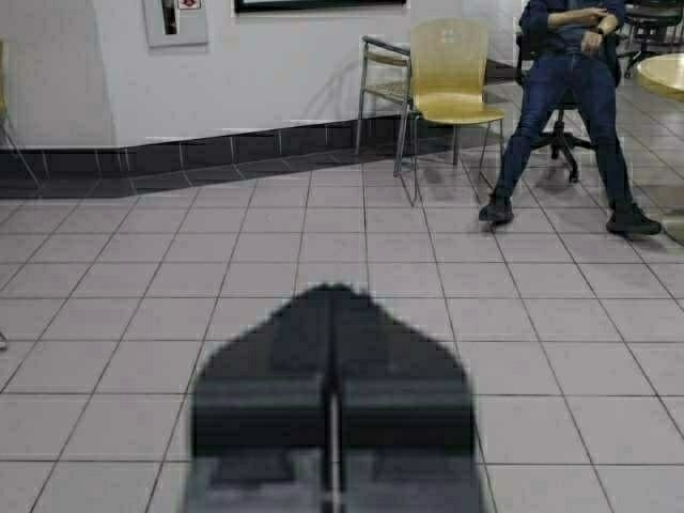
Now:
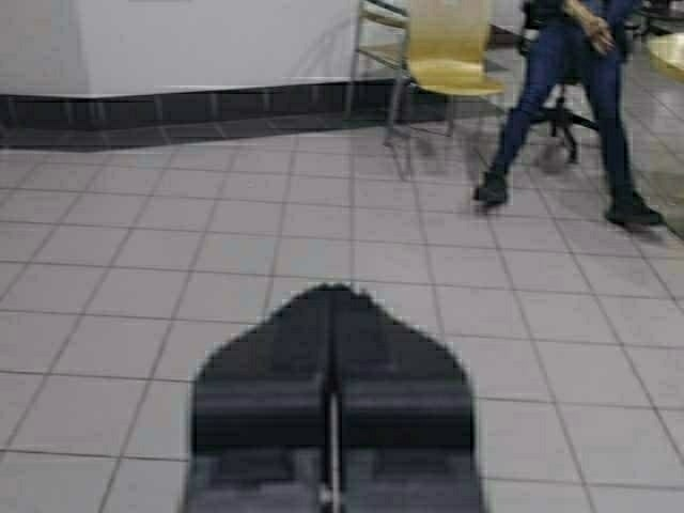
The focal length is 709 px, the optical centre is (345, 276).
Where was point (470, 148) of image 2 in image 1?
[476, 173]
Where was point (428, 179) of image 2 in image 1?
[436, 204]
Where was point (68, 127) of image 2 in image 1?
[98, 176]
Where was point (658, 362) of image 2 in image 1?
[661, 356]
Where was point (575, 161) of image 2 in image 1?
[576, 180]
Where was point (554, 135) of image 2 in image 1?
[555, 157]
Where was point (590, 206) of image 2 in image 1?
[592, 220]
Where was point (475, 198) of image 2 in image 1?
[482, 218]
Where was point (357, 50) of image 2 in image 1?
[364, 90]
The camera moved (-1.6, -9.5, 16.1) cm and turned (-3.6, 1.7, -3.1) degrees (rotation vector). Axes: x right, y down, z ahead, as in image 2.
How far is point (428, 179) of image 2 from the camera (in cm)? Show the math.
Match in image 1: (436, 204)
Lens distortion: small
Corrected for the turn = (436, 204) rotated by (3.6, -1.7, 3.1) degrees = (420, 163)
Shift in y = 163 - 179 = -16 px
Pixels from centre = 163 - 276 = -113 px
Depth = (focal length × move down - pixels from centre × move ahead) / shift = (709 × (-9.5) - (-113) × 16.1) / (-16) = (-6735.5 - (-1819.3)) / (-16) = -4916.2 / (-16) = 307.3 cm
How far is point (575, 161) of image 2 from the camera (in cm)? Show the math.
Match in image 1: (576, 180)
Lens distortion: small
Corrected for the turn = (576, 180) rotated by (3.6, -1.7, 3.1) degrees = (561, 147)
Shift in x = 561 - 575 = -14 px
Pixels from centre = 561 - 345 = 216 px
Depth = (focal length × move right - pixels from centre × move ahead) / shift = (709 × (-1.6) - 216 × 16.1) / (-14) = (-1134.4 - 3477.6) / (-14) = -4612 / (-14) = 329.4 cm
